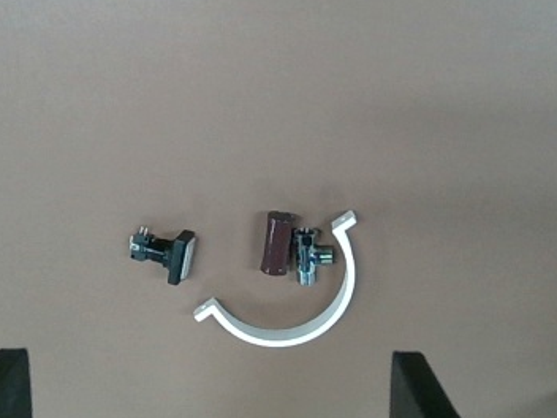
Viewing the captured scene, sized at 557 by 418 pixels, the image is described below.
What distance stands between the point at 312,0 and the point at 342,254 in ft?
0.863

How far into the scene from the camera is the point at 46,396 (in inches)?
27.87

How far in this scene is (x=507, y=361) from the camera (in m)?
0.703

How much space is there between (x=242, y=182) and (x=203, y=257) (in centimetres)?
9.3

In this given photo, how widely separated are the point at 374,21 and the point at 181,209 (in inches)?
10.79

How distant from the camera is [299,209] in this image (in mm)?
647

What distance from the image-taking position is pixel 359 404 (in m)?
0.716

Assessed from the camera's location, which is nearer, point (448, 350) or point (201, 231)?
point (201, 231)

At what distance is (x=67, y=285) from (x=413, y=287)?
37.5 cm

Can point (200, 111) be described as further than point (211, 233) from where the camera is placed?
No

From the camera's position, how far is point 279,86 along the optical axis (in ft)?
1.994

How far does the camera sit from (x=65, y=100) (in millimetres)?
607

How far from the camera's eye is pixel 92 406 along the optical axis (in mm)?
712

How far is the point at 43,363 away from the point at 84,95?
309 mm

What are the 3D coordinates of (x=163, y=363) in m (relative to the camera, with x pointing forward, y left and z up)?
(0.697, 0.129, -0.171)

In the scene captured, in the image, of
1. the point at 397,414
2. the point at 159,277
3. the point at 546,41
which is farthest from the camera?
the point at 159,277

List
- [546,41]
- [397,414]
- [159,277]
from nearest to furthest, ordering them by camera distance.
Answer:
[397,414] → [546,41] → [159,277]

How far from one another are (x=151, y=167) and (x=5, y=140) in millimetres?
154

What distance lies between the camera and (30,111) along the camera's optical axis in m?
0.610

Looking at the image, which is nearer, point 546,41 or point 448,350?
point 546,41

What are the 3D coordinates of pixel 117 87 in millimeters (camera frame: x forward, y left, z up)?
(605, 162, 122)

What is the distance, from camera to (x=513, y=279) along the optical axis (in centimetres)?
67.4

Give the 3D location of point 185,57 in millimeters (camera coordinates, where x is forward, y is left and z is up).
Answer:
(597, 92, 151)
